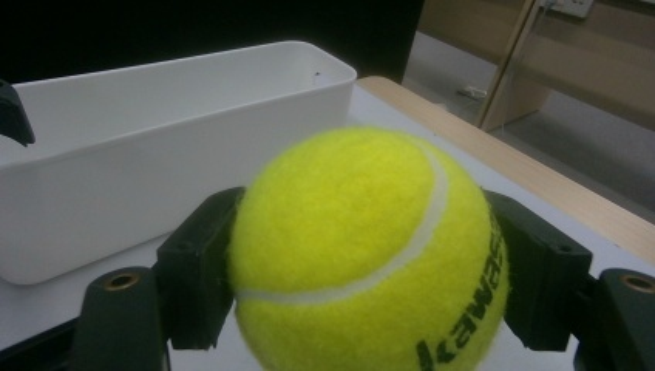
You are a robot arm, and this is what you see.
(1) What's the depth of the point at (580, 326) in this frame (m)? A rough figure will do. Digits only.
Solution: 0.06
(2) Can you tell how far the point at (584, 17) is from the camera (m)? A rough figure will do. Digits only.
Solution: 1.26
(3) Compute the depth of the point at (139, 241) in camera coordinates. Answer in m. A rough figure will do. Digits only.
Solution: 0.24
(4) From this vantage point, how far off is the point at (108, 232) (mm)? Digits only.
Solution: 223
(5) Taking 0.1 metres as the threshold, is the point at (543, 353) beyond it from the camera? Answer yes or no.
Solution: yes
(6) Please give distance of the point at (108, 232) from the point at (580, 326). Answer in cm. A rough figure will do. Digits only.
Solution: 25
